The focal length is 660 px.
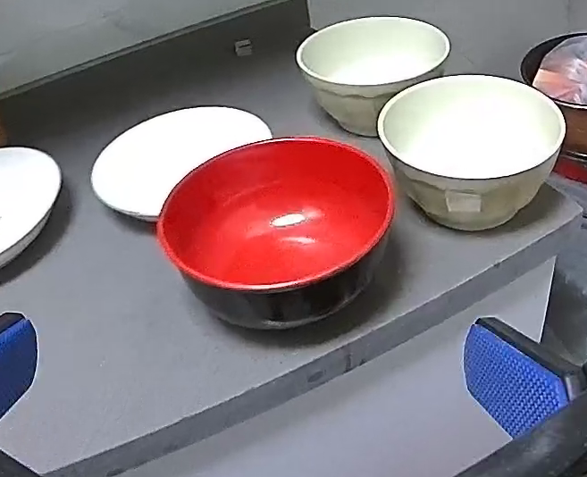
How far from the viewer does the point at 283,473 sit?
524 millimetres

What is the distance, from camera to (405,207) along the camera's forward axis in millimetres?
560

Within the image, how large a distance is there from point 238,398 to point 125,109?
1.455ft

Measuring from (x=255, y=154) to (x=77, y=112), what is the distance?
356 mm

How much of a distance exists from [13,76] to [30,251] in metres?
0.28

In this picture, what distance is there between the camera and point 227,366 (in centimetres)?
45.8

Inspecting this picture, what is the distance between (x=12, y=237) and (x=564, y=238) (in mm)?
496

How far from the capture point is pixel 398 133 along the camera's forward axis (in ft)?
1.79

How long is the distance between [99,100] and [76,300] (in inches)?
13.69

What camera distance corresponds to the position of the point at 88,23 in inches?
29.41

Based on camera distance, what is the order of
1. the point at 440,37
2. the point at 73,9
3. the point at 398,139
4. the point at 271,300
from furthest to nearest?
the point at 73,9 > the point at 440,37 > the point at 398,139 > the point at 271,300

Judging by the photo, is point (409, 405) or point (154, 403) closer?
point (154, 403)

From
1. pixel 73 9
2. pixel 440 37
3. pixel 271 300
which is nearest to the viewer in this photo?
pixel 271 300

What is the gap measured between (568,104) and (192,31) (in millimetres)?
521

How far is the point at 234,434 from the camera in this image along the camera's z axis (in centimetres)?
46.5

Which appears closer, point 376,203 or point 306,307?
point 306,307

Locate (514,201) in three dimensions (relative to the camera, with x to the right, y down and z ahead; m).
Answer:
(0.167, -0.025, 0.486)

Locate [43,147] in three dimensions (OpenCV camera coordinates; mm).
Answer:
(-287, -101, 724)

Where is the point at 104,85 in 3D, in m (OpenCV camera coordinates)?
(-0.232, -0.187, 0.784)

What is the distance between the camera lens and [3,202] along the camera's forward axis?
63.3 centimetres

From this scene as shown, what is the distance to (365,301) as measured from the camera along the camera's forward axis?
487 mm

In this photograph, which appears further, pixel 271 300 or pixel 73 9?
pixel 73 9

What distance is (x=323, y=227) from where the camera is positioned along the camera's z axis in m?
0.52
